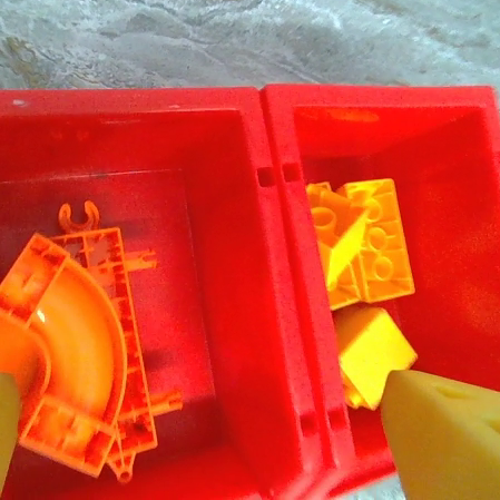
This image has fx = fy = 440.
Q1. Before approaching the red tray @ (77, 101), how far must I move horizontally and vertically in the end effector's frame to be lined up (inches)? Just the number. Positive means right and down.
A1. (-1.6, -1.9)

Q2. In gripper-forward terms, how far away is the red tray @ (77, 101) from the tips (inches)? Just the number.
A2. 3.0

